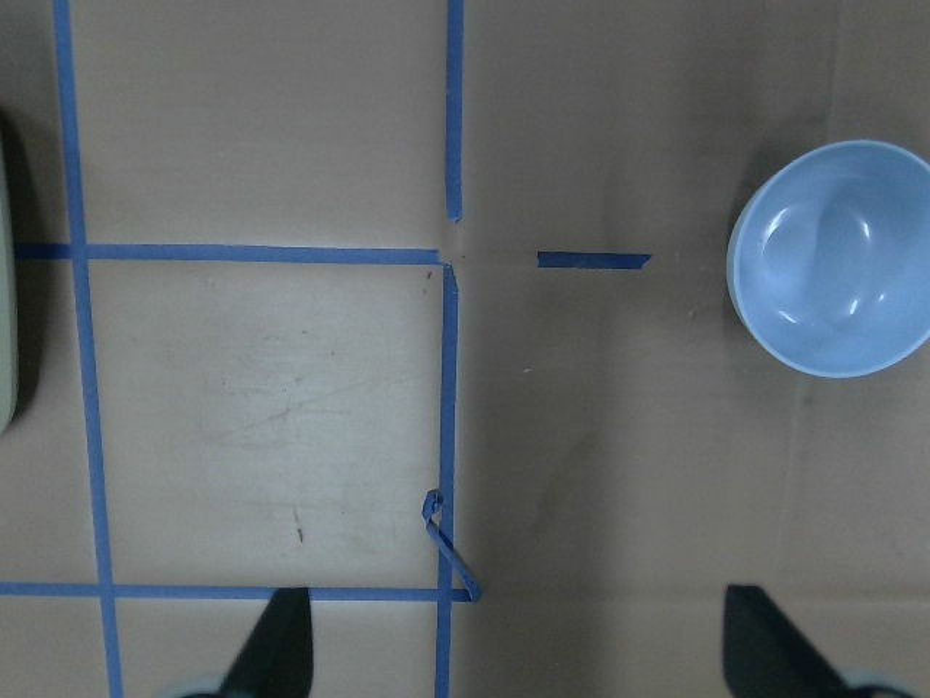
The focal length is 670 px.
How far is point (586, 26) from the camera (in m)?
0.413
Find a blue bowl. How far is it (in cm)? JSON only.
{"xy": [830, 258], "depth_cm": 43.6}
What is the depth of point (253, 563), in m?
0.476
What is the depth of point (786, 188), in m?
0.414
